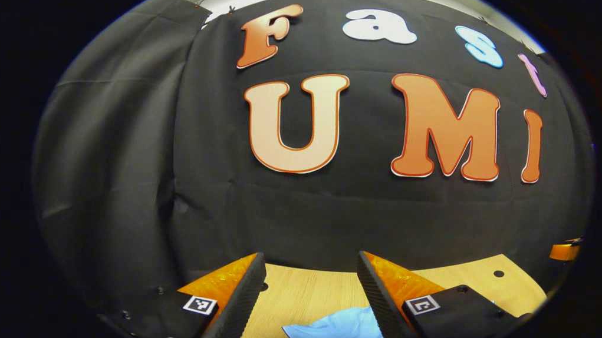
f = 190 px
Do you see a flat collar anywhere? no
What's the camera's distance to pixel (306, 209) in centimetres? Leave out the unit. 52.7
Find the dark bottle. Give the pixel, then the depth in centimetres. can't see any dark bottle
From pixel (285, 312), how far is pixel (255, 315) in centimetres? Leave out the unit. 8.1
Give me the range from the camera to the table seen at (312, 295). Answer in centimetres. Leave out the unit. 43.2
